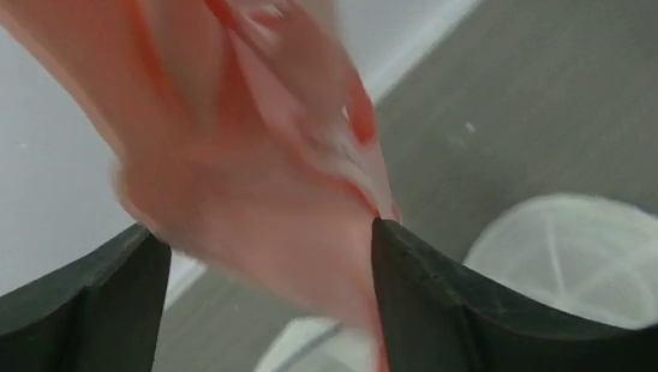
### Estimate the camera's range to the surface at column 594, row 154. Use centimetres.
39.7

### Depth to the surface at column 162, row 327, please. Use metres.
0.571

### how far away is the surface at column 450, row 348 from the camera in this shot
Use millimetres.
87

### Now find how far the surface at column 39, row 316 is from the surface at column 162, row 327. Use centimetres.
53.5

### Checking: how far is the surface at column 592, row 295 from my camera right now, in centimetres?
35.0

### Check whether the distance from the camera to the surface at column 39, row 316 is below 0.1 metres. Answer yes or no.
Yes.

